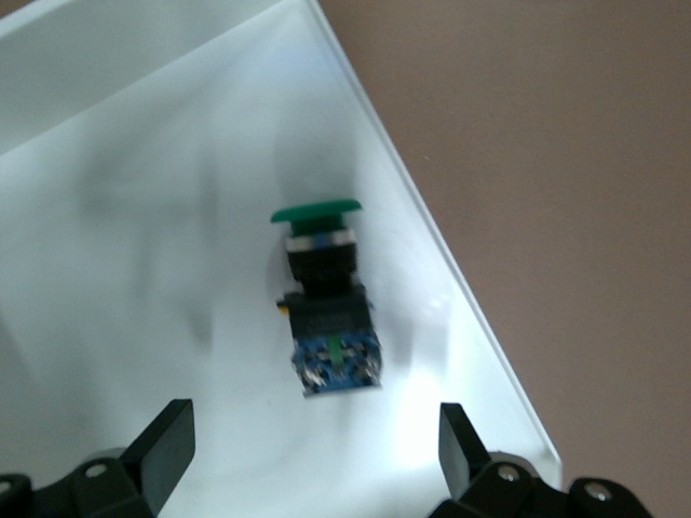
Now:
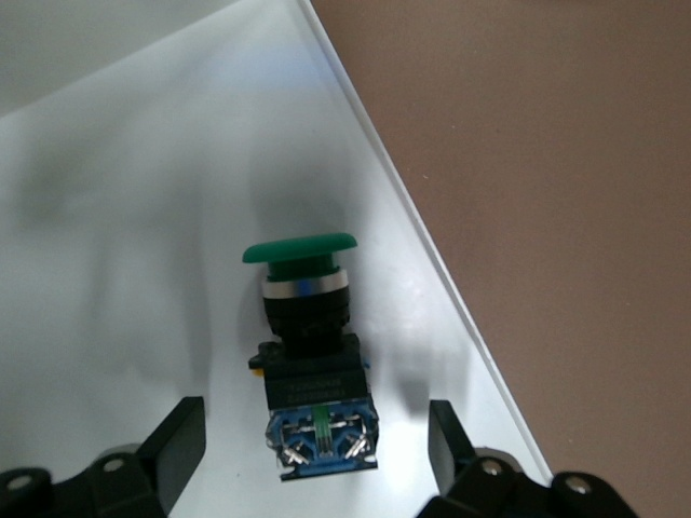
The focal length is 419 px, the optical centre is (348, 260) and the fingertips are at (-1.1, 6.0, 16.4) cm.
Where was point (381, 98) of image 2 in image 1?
[386, 89]
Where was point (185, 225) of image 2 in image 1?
[221, 198]
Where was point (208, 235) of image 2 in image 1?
[241, 206]
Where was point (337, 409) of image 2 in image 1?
[347, 339]
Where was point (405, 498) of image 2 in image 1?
[406, 423]
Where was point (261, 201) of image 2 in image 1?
[284, 176]
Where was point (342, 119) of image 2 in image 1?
[348, 107]
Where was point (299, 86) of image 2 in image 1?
[312, 81]
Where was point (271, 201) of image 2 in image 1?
[292, 175]
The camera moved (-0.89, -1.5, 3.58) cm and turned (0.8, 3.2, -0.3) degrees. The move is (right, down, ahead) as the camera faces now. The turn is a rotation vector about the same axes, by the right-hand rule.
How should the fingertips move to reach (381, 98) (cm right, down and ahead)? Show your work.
Same point in image 1: (386, 89)
Lens distortion: small
Corrected for the turn = (386, 89) rotated by (-0.8, -3.2, 0.3) degrees = (363, 97)
Shift in x = 363 - 381 = -18 px
Pixels from centre = 363 - 348 = 15 px
Depth = (focal length * move right - pixels from centre * move ahead) / shift = (419 * (-0.89) - 15 * 3.58) / (-18) = (-372.91 - 53.7) / (-18) = -426.61 / (-18) = 23.7 cm
Right of the camera = (x - centre x) * depth / focal length = (381 - 348) * 23.7 / 419 = 1.9 cm
Down from the camera = (y - centre y) * depth / focal length = (98 - 260) * 23.7 / 419 = -9.2 cm
From the fingertips = (right, down, depth) - fingertips = (1.9, -9.2, 23.7) - (-1.1, 6.0, 16.4) = (3.0, -15.2, 7.3) cm
Between the fingers? no
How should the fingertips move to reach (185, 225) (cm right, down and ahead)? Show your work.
Same point in image 1: (221, 198)
Lens distortion: small
Corrected for the turn = (221, 198) rotated by (-0.8, -3.2, 0.3) degrees = (196, 202)
Shift in y = 202 - 225 = -23 px
Pixels from centre = 202 - 260 = -58 px
Depth = (focal length * move down - pixels from centre * move ahead) / shift = (419 * (-1.5) - (-58) * 3.58) / (-23) = (-628.5 - (-207.64)) / (-23) = -420.86 / (-23) = 18.3 cm
Right of the camera = (x - centre x) * depth / focal length = (185 - 348) * 18.3 / 419 = -7.1 cm
Down from the camera = (y - centre y) * depth / focal length = (225 - 260) * 18.3 / 419 = -1.5 cm
From the fingertips = (right, down, depth) - fingertips = (-7.1, -1.5, 18.3) - (-1.1, 6.0, 16.4) = (-6.0, -7.5, 1.9) cm
Between the fingers? no
